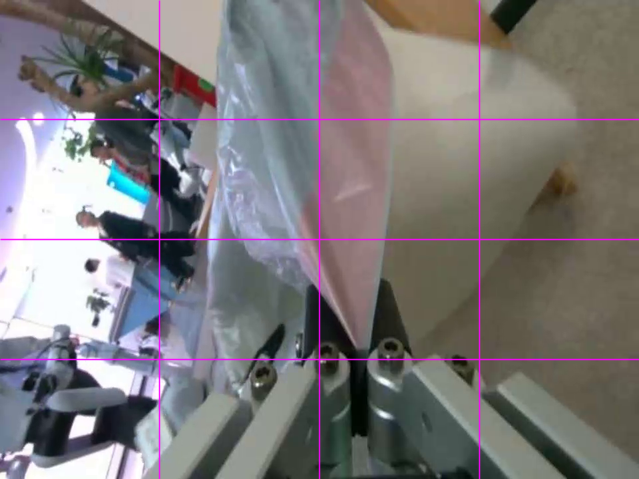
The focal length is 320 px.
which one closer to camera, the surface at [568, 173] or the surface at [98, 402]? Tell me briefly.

Should be the surface at [568, 173].

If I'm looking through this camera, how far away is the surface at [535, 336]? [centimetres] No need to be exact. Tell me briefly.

Approximately 47 cm.

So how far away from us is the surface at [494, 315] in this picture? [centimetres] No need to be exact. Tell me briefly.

The depth is 53 cm.

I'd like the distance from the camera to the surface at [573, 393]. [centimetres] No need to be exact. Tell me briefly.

Roughly 41 cm.

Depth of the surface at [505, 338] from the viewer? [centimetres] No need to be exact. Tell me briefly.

It's about 51 cm away.

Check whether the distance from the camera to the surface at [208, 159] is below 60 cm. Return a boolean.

false

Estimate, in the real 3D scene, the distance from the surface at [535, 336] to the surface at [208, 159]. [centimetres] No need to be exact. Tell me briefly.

It comes to 106 cm.

